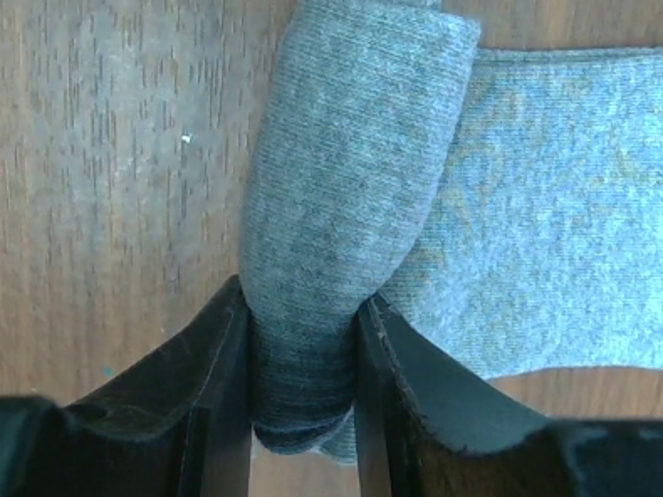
Comparing how far the spot at 536,64 and the spot at 304,308 are from the camera, the nearer is the spot at 304,308.
The camera's distance to the spot at 304,56 comes out to 111 millimeters.
From the look of it, the spot at 47,131 is 146 millimeters from the camera.
The distance from the spot at 304,308 to the spot at 47,131 is 75 millimeters.
The spot at 635,135 appears at a camera distance of 147 millimeters.
